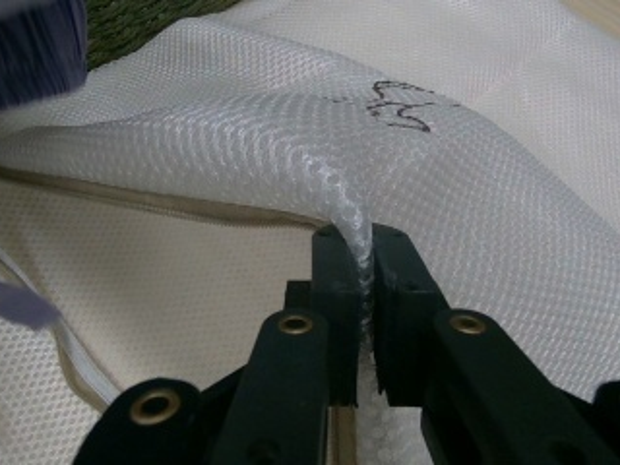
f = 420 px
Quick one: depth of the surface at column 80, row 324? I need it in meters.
0.22 m.
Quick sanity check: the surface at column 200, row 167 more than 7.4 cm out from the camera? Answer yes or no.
Yes.
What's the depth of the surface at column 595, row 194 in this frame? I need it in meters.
0.26 m.
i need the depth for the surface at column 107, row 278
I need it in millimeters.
228 mm.
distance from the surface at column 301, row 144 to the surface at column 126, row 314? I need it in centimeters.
16 cm.
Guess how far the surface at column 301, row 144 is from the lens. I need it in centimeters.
11 cm.
